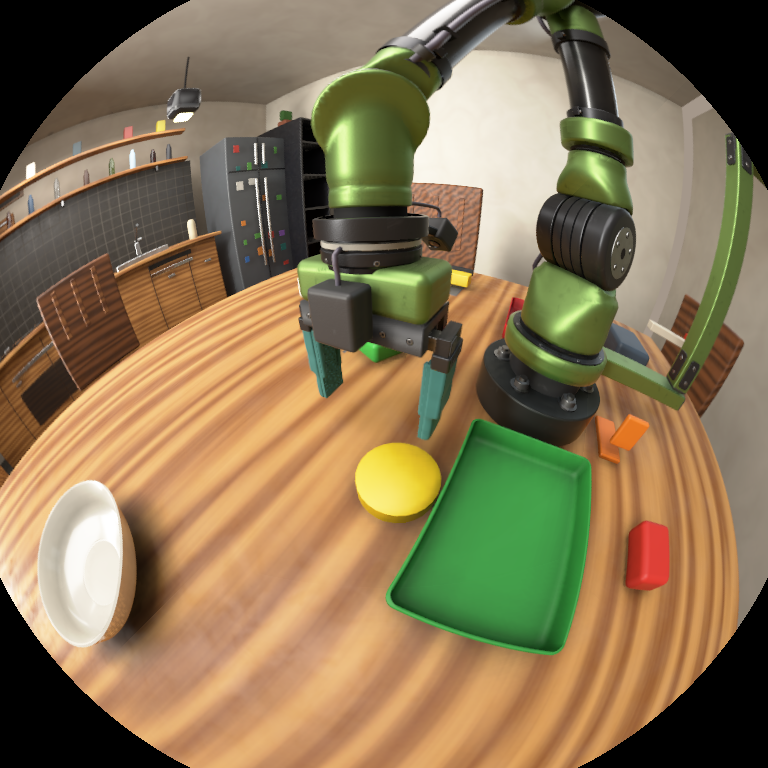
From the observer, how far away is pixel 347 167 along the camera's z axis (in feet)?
0.319

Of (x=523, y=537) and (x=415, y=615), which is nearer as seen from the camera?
(x=415, y=615)

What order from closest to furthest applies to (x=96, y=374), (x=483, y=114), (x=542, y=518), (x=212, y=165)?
(x=542, y=518)
(x=96, y=374)
(x=483, y=114)
(x=212, y=165)

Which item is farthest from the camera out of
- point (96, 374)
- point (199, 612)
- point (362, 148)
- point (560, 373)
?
point (96, 374)

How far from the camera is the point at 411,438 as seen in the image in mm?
267

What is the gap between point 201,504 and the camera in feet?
0.627

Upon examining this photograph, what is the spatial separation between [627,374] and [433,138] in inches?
122.36

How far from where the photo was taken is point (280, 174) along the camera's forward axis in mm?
2230

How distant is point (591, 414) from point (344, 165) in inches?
12.55

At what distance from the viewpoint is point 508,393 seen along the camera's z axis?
0.830ft

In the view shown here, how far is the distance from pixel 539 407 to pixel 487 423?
0.061 metres

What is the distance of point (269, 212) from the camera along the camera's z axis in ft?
7.725

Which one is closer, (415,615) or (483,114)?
(415,615)

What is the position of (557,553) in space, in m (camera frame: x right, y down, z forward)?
(0.151, 0.148, 0.156)

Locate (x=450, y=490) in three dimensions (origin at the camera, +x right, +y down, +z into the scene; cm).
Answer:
(6.0, 9.6, 21.5)

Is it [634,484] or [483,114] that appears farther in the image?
[483,114]

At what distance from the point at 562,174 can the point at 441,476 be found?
32.1 centimetres

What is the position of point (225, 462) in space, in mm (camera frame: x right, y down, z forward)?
(-169, 84, 232)

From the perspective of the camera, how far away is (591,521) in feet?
0.570

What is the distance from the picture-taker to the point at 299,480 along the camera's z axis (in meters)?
0.225

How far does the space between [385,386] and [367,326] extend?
18.9 cm

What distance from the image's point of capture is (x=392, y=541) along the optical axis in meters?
0.183

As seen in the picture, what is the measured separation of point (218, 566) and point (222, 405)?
0.683 feet
